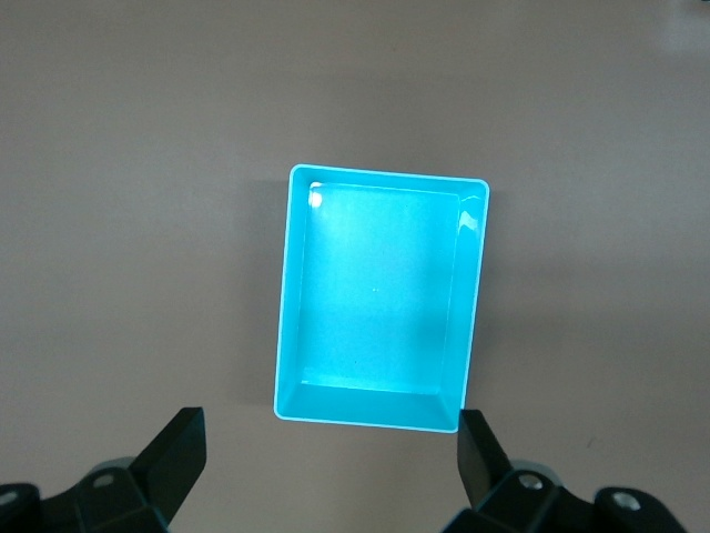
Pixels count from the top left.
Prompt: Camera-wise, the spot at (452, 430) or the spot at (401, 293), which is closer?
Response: the spot at (452, 430)

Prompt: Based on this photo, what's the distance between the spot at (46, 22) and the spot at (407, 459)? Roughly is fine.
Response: 815 mm

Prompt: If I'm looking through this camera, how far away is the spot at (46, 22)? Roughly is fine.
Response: 593 mm

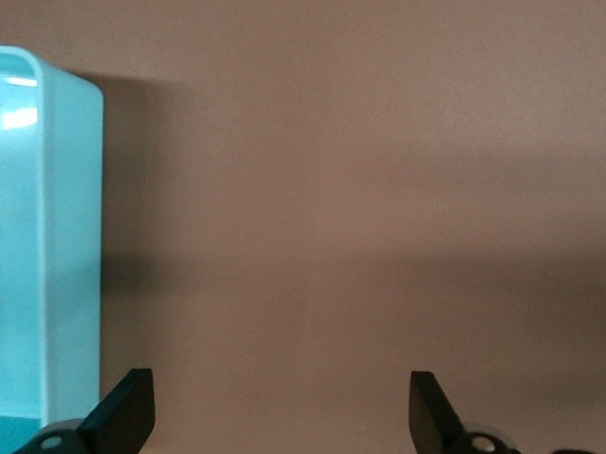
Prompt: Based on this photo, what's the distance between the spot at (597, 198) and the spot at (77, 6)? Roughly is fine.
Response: 443 mm

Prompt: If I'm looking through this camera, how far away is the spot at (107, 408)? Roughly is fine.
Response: 123 mm

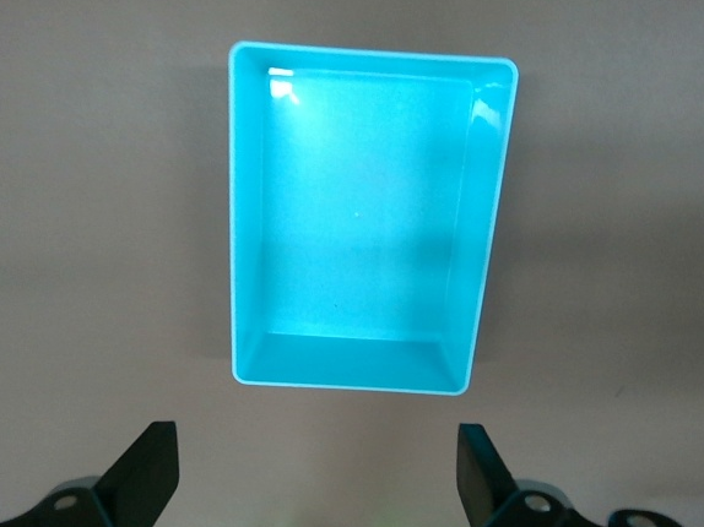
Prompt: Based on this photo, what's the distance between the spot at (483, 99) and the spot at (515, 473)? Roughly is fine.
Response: 491 mm

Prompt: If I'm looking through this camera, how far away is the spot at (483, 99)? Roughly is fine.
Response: 470 mm

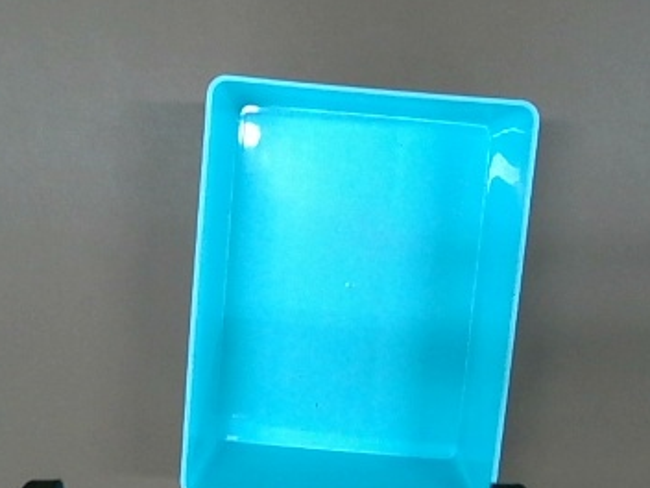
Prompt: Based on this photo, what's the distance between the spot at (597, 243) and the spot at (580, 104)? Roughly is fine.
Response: 122 mm

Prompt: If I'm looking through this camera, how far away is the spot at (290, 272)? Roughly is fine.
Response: 631 mm

